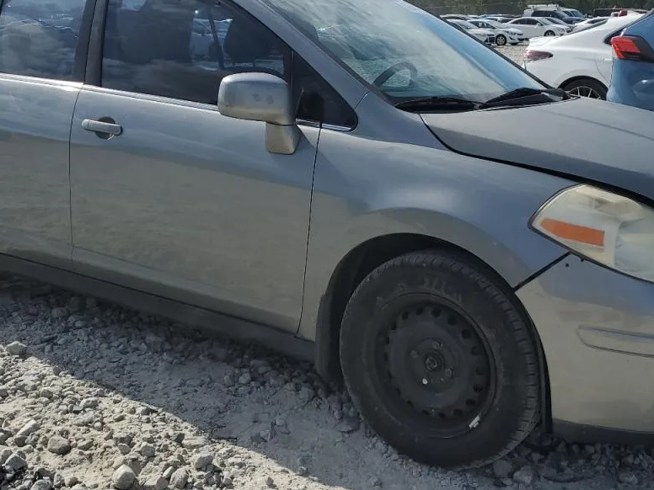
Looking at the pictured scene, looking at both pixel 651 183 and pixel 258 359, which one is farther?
pixel 258 359

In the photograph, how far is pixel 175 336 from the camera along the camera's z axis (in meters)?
3.99

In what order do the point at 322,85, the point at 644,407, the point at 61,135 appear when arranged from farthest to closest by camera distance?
the point at 61,135, the point at 322,85, the point at 644,407

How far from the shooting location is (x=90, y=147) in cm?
354

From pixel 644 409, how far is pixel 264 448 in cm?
129

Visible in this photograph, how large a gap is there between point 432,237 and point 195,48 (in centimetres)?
132

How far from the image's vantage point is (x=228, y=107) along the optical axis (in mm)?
2933

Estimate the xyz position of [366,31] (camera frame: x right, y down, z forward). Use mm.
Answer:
(158, -861, 3414)

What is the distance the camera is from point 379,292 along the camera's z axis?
9.38ft

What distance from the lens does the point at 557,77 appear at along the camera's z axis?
27.5ft

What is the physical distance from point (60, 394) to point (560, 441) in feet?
6.32

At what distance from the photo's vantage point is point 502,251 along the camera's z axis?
259cm

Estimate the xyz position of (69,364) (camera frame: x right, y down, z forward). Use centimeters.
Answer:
(-110, 51, 373)

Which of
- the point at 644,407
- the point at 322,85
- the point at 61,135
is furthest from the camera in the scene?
the point at 61,135

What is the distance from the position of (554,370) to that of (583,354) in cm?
11

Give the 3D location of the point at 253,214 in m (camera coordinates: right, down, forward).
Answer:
(-0.27, -0.11, 3.11)

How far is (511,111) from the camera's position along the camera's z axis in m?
3.11

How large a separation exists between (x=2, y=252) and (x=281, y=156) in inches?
68.2

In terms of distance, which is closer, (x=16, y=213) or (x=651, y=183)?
(x=651, y=183)

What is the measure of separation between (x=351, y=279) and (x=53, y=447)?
1178mm

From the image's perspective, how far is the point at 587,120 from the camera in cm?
311

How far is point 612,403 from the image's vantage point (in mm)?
2566

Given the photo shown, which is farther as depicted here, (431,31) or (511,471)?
(431,31)
